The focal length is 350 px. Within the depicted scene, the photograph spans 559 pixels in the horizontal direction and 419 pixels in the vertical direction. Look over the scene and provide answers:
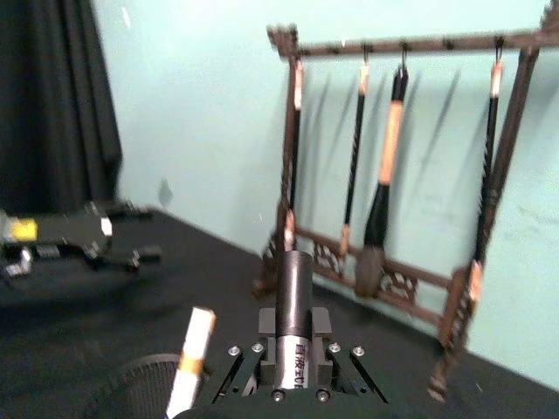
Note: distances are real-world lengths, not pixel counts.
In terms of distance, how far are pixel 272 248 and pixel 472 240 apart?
247mm

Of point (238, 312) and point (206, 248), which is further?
point (206, 248)

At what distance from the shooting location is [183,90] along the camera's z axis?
697 mm

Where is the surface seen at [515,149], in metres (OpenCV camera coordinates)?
(0.235, -0.059, 0.336)

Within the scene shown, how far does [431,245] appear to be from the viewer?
412 millimetres

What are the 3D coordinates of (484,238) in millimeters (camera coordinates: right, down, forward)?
(191, 27, 315)

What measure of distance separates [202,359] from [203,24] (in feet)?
1.96

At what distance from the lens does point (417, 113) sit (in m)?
0.39

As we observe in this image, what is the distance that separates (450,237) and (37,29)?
0.97 meters

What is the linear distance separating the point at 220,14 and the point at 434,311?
570mm

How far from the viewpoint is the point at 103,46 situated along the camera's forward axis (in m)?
0.90

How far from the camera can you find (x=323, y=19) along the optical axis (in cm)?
45.8

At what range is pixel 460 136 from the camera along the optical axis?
368 millimetres

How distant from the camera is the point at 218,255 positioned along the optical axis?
2.026 feet

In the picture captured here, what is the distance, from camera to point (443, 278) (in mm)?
356

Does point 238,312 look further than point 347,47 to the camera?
Yes

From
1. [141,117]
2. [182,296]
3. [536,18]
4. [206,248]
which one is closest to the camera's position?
[536,18]

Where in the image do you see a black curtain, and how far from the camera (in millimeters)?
(52, 97), 835 millimeters
